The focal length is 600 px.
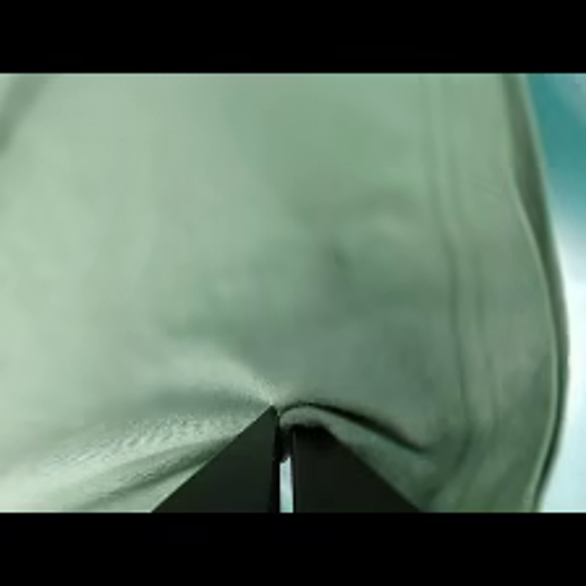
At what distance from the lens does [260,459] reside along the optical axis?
0.154m

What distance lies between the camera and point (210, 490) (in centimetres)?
13.6

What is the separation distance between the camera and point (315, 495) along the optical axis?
137mm

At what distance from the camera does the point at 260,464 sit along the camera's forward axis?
0.494ft

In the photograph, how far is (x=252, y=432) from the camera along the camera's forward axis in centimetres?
17.2

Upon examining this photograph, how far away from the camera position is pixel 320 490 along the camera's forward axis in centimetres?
13.7

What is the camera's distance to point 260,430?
0.570ft
